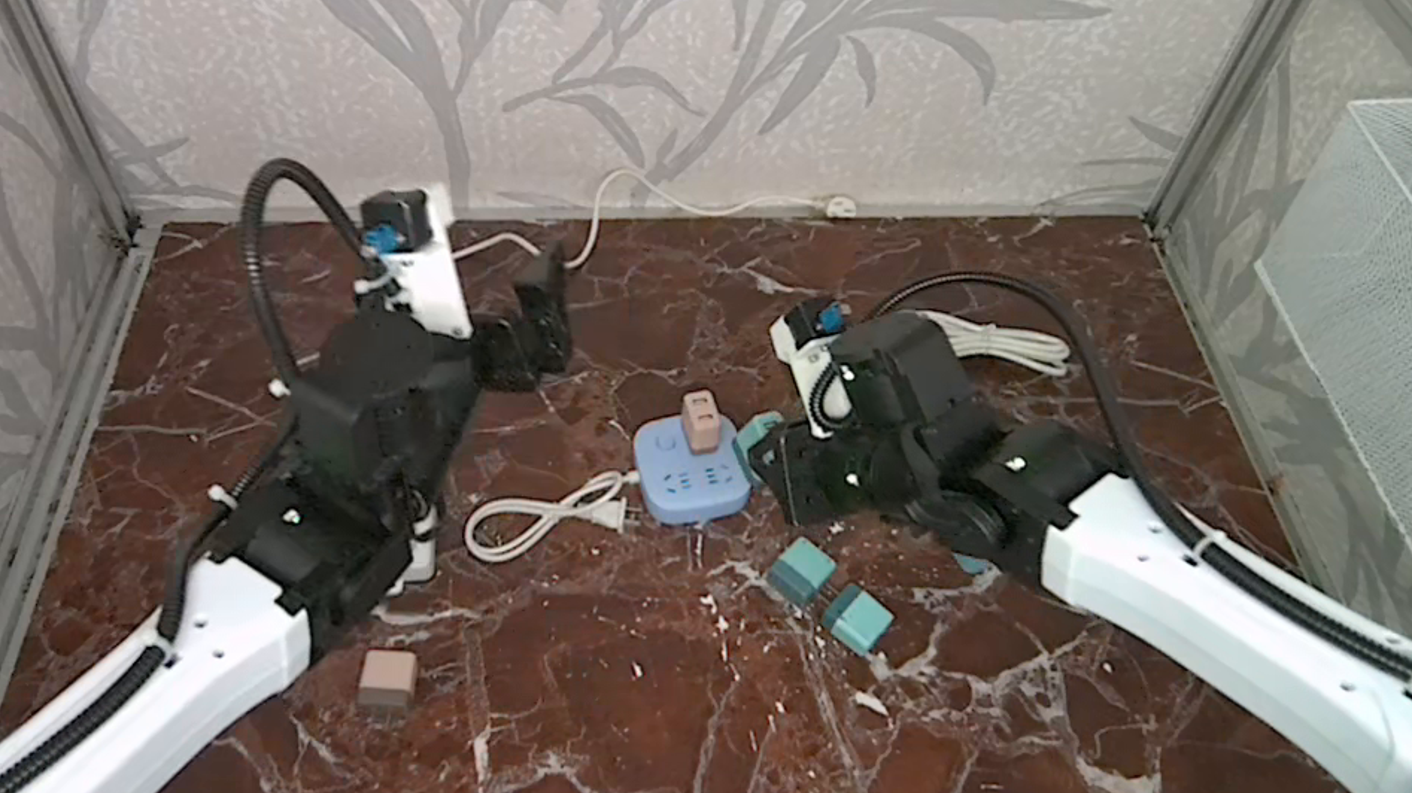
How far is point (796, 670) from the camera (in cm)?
91.6
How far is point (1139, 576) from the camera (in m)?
0.52
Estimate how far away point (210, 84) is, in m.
1.15
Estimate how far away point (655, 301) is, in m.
1.18
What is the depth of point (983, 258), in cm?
121.0
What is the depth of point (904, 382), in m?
0.62
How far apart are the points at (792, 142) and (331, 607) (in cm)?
83.3
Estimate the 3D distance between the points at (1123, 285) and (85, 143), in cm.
112.8
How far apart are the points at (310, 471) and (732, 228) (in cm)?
75.7
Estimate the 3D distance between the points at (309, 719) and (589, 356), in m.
0.43
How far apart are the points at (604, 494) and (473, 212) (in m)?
0.43
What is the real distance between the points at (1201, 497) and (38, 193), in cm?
118.5
